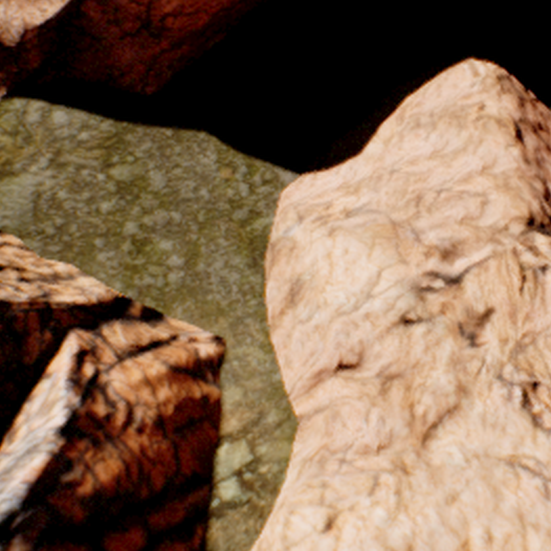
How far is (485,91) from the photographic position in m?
19.3

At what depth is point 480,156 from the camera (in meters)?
17.7

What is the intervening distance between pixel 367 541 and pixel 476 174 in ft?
30.6

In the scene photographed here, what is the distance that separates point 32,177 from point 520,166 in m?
13.9

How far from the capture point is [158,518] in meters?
14.5

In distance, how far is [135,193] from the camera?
20777 mm

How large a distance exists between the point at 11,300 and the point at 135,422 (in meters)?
3.65

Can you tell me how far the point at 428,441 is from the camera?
47.0 feet

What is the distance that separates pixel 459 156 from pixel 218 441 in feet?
31.3

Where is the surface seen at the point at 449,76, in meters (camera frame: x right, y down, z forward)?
(5.65, -6.46, 20.48)

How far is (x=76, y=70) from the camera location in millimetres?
22584

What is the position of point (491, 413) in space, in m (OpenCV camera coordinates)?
(4.72, 2.96, 14.15)

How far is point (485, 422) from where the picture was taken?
14.1 m

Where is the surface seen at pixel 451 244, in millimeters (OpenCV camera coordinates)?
(4432, -795, 16123)

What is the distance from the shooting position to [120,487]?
14.0 m

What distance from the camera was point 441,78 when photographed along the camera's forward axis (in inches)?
810
